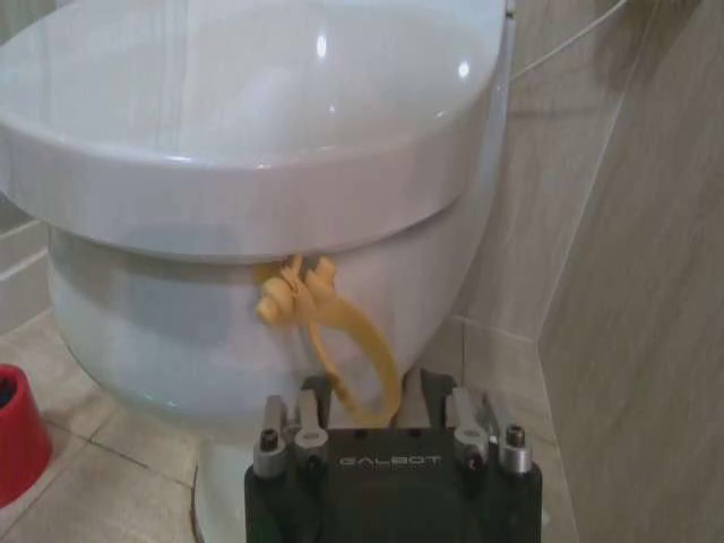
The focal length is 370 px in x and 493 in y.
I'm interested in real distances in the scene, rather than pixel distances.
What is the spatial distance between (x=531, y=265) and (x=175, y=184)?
79.5cm

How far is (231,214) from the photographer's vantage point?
15.1cm

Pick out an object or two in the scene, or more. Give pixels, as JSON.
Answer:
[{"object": "yellow loop tag", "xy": [322, 327]}]

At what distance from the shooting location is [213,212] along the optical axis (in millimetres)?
149

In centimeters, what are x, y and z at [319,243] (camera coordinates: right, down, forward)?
(-2.1, -1.1, 16.7)

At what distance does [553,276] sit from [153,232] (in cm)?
82.5

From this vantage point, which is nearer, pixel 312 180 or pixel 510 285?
pixel 312 180

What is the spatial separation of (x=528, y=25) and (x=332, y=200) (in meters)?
0.686

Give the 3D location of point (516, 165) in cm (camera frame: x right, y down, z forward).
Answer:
(31.0, -16.8, 74.9)

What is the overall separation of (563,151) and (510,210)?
0.428 feet

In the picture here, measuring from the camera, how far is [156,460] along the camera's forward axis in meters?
0.554

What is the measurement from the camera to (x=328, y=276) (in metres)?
0.178

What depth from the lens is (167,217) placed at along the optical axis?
0.149 meters

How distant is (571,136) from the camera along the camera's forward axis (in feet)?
2.329

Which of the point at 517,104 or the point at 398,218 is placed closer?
the point at 398,218

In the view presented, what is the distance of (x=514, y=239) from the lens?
795 millimetres

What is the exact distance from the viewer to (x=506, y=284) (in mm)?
833
